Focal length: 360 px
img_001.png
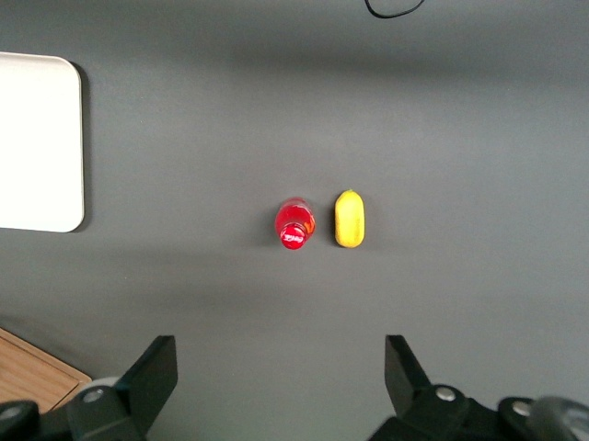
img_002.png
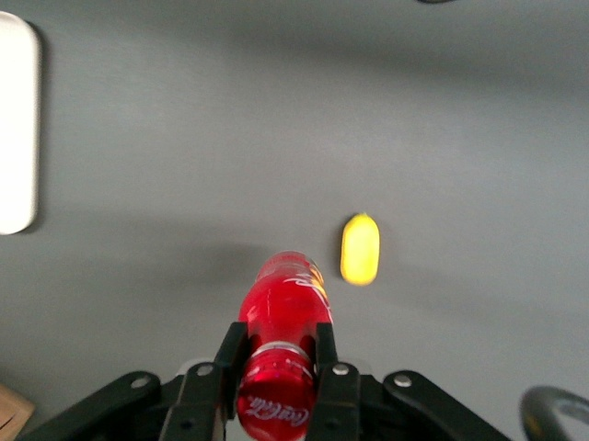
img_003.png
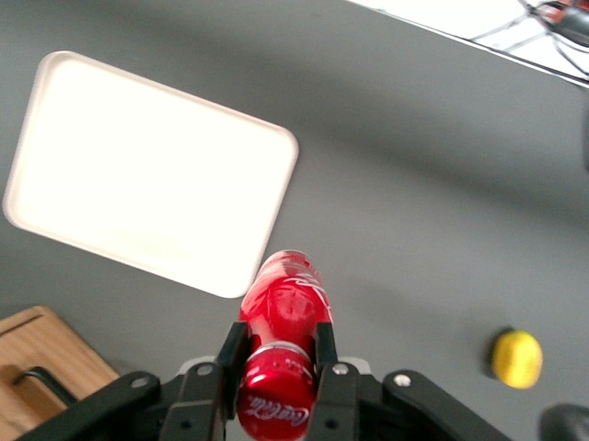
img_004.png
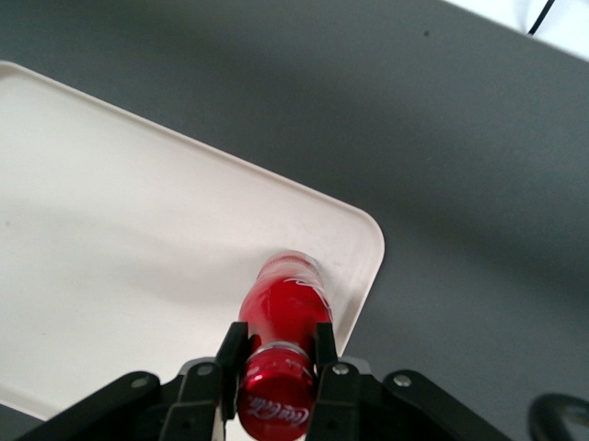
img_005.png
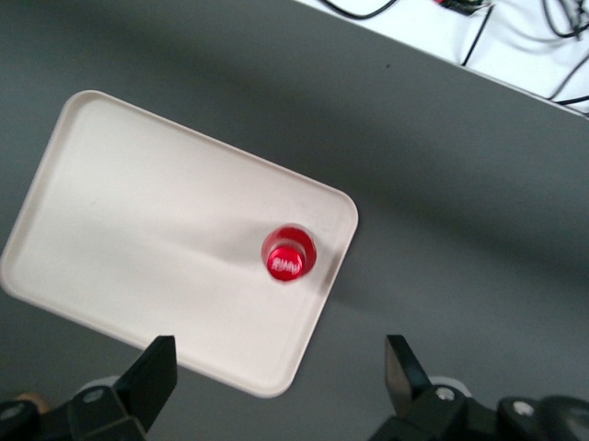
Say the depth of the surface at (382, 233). 439 mm
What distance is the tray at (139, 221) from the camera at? 434 mm
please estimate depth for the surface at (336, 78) 437 mm
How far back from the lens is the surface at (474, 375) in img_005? 443 mm
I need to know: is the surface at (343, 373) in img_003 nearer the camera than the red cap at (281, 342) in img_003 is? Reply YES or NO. YES
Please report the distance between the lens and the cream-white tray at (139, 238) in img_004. 304 mm
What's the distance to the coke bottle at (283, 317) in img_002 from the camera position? 151 mm
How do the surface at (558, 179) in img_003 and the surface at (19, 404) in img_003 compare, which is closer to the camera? The surface at (19, 404) in img_003
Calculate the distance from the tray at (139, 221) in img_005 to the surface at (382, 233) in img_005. 299 mm
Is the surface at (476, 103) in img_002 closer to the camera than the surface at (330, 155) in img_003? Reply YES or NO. YES
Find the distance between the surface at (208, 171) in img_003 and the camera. 520 mm
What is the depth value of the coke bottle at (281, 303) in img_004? 168 mm
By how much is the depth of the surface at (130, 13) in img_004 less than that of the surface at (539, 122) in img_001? 239 mm
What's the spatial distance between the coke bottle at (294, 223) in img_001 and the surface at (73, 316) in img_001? 453 mm
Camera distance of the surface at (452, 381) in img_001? 612 mm
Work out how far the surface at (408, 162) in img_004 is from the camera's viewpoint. 310 mm
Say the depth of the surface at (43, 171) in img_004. 301 mm
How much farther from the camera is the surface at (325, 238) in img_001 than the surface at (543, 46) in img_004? 258 mm
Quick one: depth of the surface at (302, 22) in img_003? 501 mm
